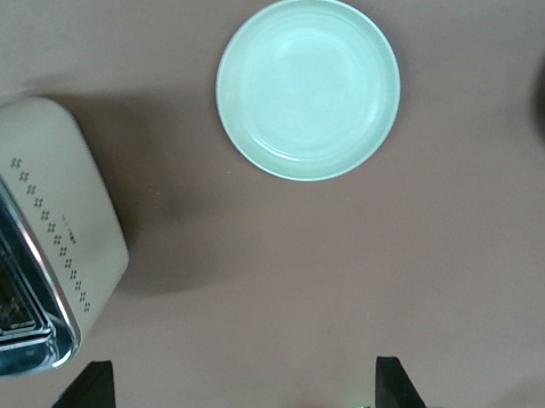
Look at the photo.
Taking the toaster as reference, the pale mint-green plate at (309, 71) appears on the right side in the photo.
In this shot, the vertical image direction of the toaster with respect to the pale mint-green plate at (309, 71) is down.
